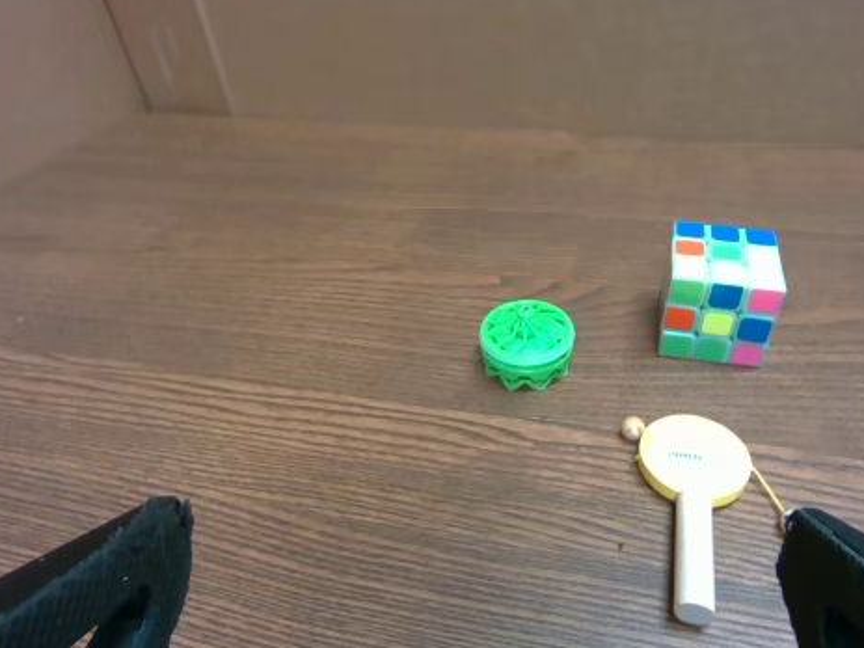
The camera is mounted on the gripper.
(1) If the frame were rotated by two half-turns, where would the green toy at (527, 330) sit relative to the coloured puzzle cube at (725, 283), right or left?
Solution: Left
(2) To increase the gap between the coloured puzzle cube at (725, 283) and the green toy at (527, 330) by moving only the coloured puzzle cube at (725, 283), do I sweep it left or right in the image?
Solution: Right
